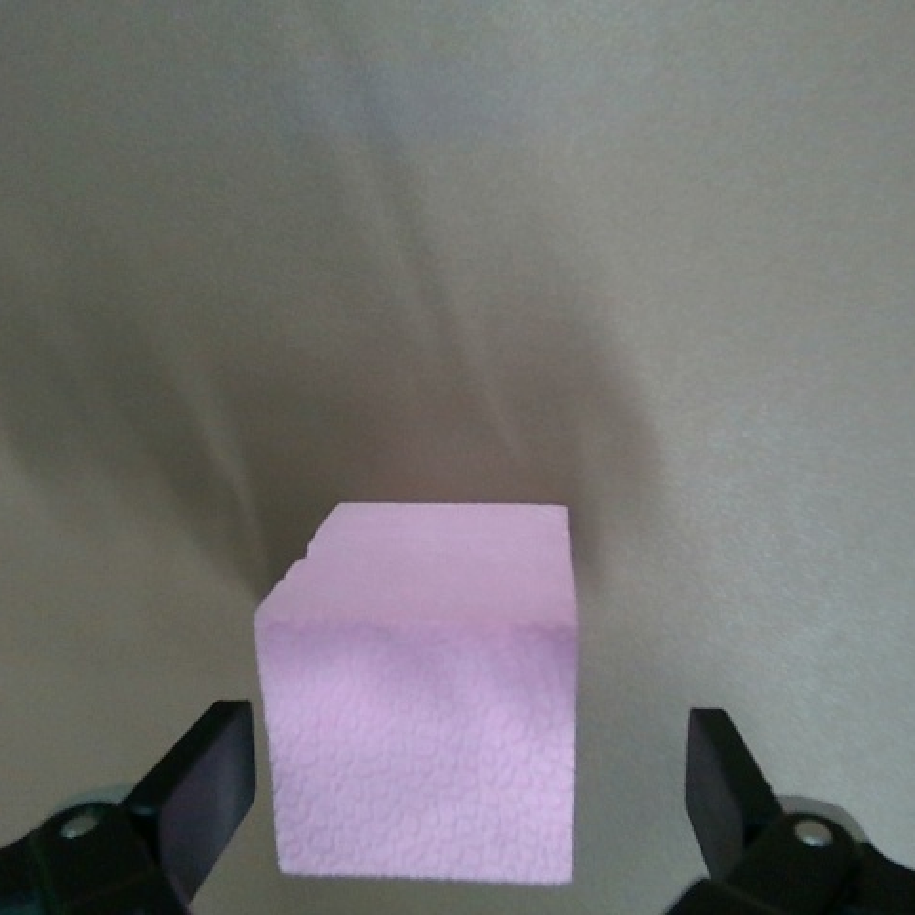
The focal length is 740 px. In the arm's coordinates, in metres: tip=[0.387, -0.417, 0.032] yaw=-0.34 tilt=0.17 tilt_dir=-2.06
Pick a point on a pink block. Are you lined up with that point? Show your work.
Pink block: at (422, 713)
Spot straight below the gripper: (472, 745)
Offset right in the image ≈ -0.006 m
Offset up in the image ≈ 0.026 m
Image right, in the arm's axes = (cos(yaw), sin(yaw)) = (cos(-0.34), sin(-0.34)) = (0.943, -0.333)
Image up, in the arm's axes = (-sin(yaw), cos(yaw)) = (0.333, 0.943)
Move = offset right * image right + offset up * image up = -0.006 * (0.943, -0.333) + 0.026 * (0.333, 0.943) = (0.003, 0.027) m
Target = tip + move = (0.387, -0.417) + (0.003, 0.027) = (0.390, -0.390) m
Length of the move = sqrt(0.003^2 + 0.027^2) = 0.027 m
Lined up (within 0.02 m)? 0.027 >= 0.02, so no
